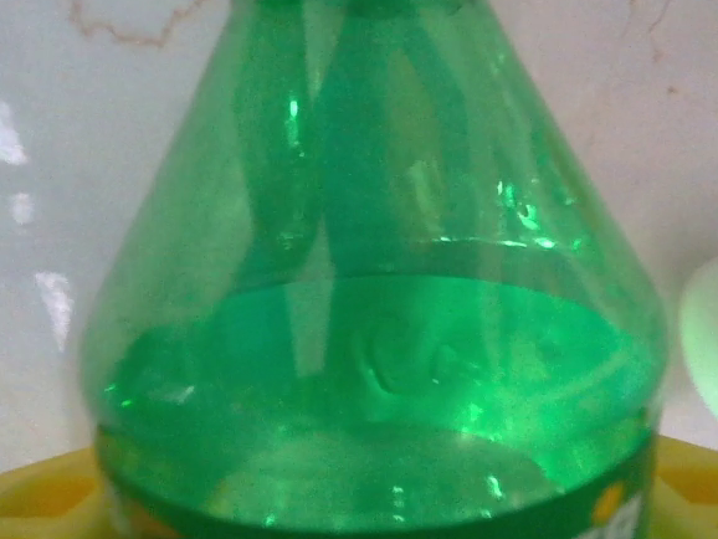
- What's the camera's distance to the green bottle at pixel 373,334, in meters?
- approximately 0.097 m
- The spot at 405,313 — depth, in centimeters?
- approximately 9.8 cm
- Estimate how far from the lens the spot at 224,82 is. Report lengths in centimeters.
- approximately 8.1 cm
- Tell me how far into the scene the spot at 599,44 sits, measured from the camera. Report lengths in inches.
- approximately 3.4 in
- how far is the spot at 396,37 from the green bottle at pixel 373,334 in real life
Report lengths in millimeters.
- approximately 56 mm
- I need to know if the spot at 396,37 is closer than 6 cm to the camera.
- no
